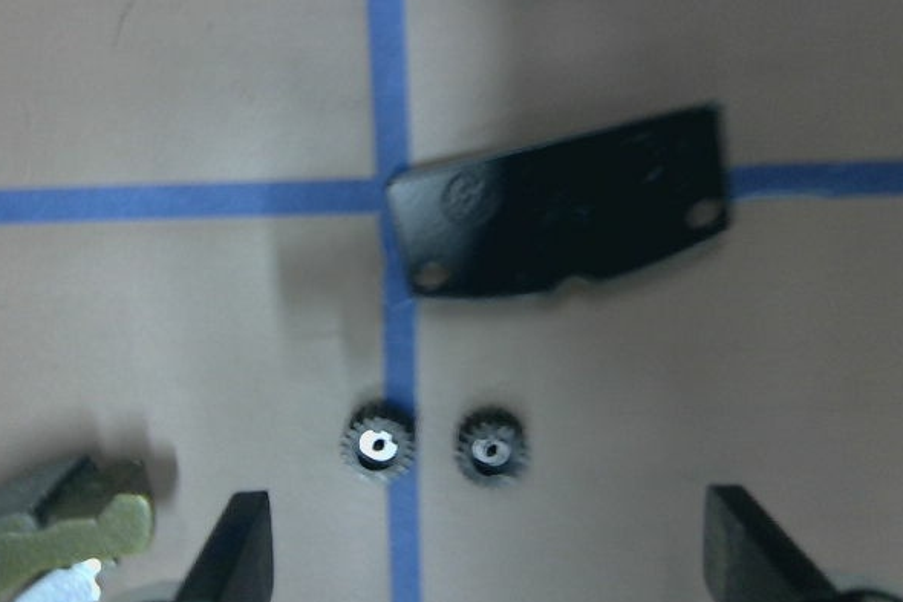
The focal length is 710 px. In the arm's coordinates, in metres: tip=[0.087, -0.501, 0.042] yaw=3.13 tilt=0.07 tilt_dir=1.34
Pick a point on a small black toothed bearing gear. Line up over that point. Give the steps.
Small black toothed bearing gear: pixel (493, 455)
Where the gripper would land: (473, 407)
Offset right in the image ≈ 0.005 m
Offset up in the image ≈ -0.013 m
Image right, in the arm's axes = (cos(yaw), sin(yaw)) = (cos(3.13), sin(3.13)) = (-1.000, 0.012)
Image up, in the arm's axes = (-sin(yaw), cos(yaw)) = (-0.012, -1.000)
Move = offset right · image right + offset up · image up = 0.005 · (-1.000, 0.012) + (-0.013) · (-0.012, -1.000) = (-0.005, 0.013) m
Goal = tip + move = (0.087, -0.501) + (-0.005, 0.013) = (0.082, -0.488) m
Length of the move = √((-0.005)² + 0.013²) = 0.014 m
Lined up to begin with (within 0.02 m)? 0.014 < 0.02, so yes
